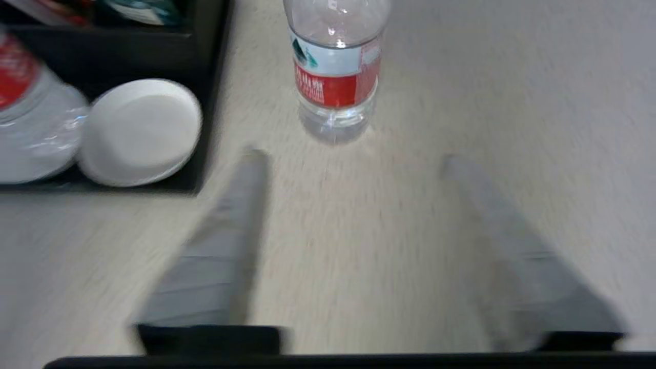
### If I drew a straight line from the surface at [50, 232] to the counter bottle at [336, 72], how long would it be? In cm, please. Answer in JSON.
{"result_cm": 25.7}

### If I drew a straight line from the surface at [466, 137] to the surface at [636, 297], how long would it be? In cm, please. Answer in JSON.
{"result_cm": 17.3}

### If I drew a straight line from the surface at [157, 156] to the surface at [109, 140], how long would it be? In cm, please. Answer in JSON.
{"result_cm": 4.4}

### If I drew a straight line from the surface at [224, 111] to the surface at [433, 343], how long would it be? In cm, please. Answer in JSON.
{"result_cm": 25.8}

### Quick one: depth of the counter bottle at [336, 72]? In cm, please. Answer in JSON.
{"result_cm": 20.1}

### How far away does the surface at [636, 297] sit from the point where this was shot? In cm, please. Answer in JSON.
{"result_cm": 24.5}

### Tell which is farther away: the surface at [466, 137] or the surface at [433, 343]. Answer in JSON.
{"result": "surface at [466, 137]"}

